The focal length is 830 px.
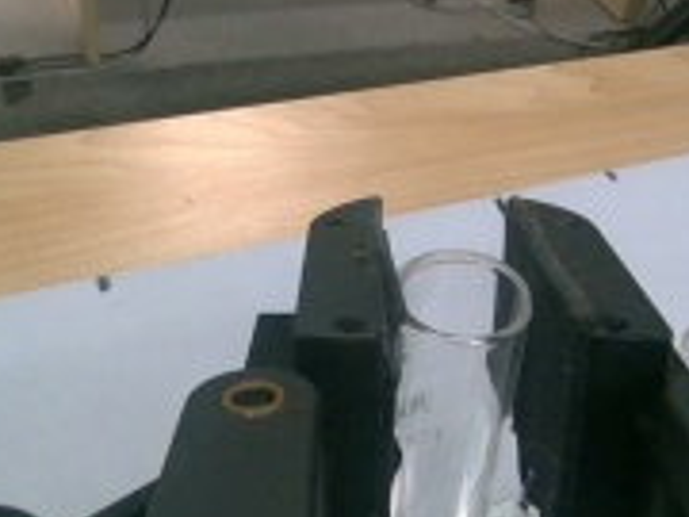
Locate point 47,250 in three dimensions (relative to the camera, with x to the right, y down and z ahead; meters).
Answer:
(-0.106, -0.003, 0.298)

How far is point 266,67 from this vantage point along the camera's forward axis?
1.59 meters

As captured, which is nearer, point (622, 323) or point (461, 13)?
point (622, 323)

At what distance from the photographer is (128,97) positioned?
4.831ft

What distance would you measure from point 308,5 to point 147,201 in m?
1.53

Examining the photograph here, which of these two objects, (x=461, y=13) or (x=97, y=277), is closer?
(x=97, y=277)

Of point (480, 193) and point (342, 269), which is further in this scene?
point (480, 193)

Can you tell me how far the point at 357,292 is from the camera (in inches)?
3.46

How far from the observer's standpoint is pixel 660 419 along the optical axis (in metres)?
0.08

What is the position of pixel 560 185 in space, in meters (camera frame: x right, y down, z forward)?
(0.084, -0.028, 0.323)

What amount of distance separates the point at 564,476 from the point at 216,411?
0.04 meters

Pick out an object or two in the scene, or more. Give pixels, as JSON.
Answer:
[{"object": "clear glass tube", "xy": [457, 377]}]

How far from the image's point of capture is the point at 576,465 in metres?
0.08

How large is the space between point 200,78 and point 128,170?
49.41 inches

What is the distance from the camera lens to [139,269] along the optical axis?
269 mm

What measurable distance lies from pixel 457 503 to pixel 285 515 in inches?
1.50

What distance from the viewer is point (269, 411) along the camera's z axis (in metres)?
0.07

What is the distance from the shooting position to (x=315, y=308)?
8.5 centimetres
